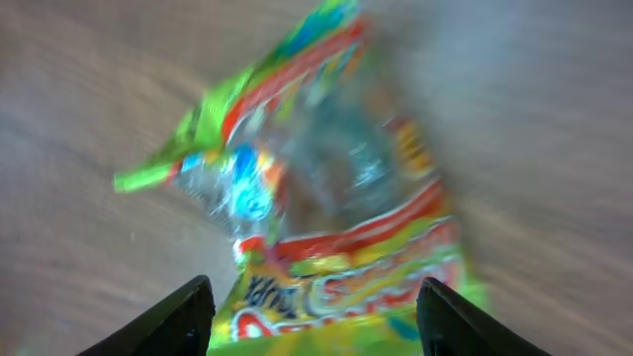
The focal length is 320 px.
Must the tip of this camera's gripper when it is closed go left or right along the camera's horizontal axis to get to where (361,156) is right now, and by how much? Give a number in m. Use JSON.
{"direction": "right", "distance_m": 0.025}

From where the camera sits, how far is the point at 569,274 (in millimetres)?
165

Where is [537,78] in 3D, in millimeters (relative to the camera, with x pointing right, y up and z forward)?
(101, 44, 143)

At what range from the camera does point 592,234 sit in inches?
6.17

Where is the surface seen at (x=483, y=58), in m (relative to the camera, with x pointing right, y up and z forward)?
(0.078, 0.054, 0.146)

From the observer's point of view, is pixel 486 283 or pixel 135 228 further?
pixel 135 228

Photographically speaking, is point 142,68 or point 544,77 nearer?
point 544,77

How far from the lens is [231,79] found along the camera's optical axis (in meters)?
0.173

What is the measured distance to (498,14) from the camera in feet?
0.458

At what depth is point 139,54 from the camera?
180 millimetres

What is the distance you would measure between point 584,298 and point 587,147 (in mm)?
81

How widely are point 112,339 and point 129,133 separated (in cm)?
16.6

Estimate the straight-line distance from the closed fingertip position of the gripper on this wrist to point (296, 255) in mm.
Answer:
96

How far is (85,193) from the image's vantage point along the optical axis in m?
0.217

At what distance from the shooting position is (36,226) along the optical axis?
0.237m

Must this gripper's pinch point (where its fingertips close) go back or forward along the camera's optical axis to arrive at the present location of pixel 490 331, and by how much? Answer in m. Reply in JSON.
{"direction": "back", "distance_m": 0.033}

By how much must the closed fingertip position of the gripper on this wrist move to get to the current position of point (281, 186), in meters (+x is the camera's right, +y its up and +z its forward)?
(-0.018, 0.029, 0.087)

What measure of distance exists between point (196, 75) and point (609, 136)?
0.205 metres

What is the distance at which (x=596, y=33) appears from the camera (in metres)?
0.134

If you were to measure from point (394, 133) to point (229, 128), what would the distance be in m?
0.089

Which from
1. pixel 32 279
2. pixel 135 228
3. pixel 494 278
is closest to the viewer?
pixel 494 278

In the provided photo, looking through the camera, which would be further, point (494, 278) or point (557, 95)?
point (494, 278)

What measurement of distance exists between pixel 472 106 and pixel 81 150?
0.770 feet

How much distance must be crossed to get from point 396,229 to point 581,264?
0.094 metres

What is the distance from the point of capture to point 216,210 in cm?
19.8

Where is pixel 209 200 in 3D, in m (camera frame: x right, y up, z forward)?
(-0.064, -0.015, 0.197)

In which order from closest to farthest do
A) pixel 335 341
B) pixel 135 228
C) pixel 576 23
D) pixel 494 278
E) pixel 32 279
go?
pixel 576 23, pixel 494 278, pixel 335 341, pixel 135 228, pixel 32 279
